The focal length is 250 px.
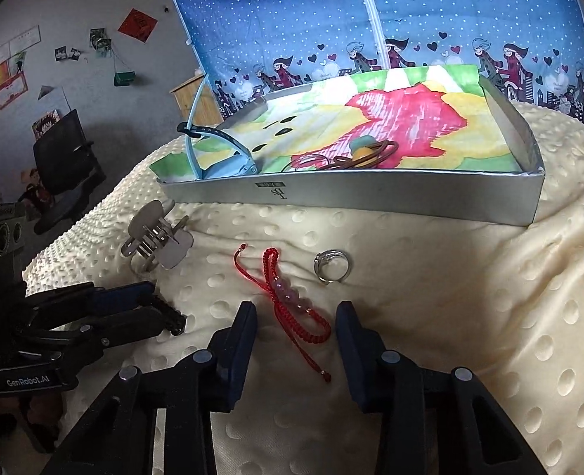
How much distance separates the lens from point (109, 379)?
0.331 feet

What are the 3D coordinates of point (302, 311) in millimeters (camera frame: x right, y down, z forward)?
(5, 36, 120)

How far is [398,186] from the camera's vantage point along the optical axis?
0.401 feet

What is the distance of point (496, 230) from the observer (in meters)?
0.101

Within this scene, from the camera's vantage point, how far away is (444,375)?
0.211 ft

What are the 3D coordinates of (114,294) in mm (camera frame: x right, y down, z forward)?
(-126, 40, 145)

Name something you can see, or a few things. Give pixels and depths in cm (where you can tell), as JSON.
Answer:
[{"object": "silver ring", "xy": [332, 264]}, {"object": "red cord bracelet", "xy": [291, 300]}, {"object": "orange bead", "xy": [355, 155], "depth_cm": 17.2}]

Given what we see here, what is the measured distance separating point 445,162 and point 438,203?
58mm

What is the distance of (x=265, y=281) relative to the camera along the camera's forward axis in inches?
5.45

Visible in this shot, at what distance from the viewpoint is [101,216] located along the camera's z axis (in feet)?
1.168

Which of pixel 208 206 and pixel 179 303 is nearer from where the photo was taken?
pixel 179 303

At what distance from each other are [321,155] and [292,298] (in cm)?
13.8

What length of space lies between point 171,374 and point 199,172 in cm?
19.2

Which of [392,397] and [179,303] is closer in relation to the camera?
[392,397]

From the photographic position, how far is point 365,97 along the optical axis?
0.291 meters

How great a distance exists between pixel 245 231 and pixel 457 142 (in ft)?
0.604

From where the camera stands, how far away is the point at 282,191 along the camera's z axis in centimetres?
16.8
